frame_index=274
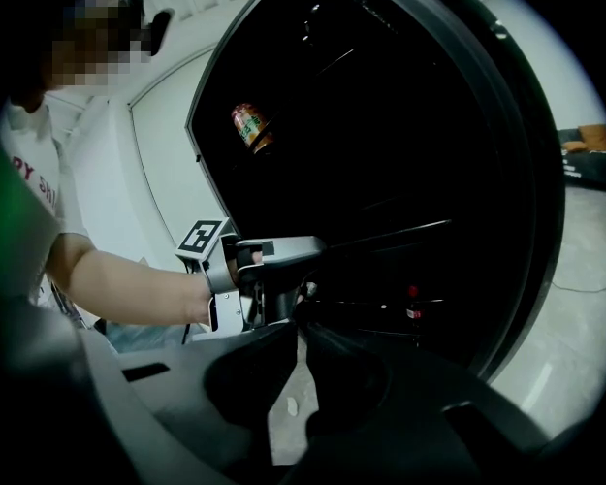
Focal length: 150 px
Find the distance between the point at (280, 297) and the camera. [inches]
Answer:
~7.2 inches.
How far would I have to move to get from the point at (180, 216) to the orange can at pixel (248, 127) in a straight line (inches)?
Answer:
~37.0 inches.
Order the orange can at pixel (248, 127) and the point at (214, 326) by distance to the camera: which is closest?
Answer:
The point at (214, 326).
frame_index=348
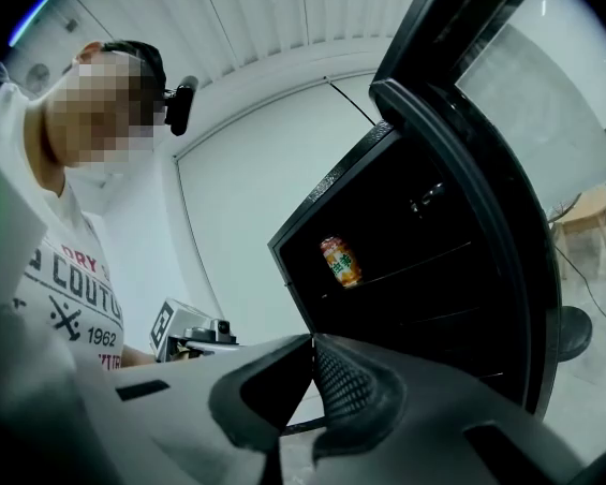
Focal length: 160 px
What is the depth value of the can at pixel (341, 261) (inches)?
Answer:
~12.4 inches.
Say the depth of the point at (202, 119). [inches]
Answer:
~45.6 inches.
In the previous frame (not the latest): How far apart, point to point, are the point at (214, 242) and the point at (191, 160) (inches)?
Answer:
~40.9 inches.
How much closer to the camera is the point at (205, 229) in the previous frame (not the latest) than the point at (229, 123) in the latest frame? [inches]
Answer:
43.0 inches.
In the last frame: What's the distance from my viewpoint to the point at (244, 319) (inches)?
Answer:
~39.2 inches.
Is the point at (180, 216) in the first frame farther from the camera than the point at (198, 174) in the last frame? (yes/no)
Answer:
No.
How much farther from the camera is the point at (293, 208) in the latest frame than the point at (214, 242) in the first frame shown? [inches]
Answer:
35.4 inches.
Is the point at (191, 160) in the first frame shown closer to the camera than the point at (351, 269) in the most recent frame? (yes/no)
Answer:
No.
